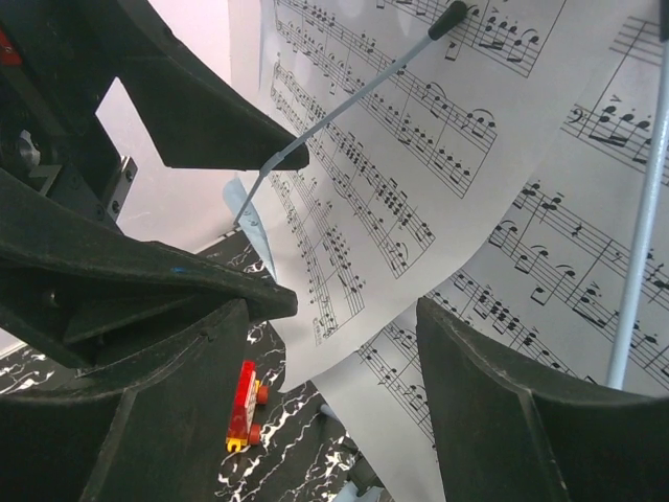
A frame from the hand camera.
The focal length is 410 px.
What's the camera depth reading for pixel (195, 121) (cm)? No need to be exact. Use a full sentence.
The distance between the lens and pixel (195, 121) is 19 cm.
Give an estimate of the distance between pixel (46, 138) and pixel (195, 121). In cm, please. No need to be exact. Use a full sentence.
The distance from pixel (46, 138) to pixel (195, 121) is 6 cm.
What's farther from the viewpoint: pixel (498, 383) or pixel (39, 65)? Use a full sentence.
Comparing pixel (498, 383) with pixel (39, 65), the object at greater depth is pixel (39, 65).
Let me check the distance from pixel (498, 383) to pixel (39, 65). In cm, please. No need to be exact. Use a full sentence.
Pixel (39, 65) lies at a distance from pixel (498, 383) of about 16 cm.
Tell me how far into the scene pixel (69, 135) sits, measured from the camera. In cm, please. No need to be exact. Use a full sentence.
The distance from the camera to pixel (69, 135) is 15 cm.
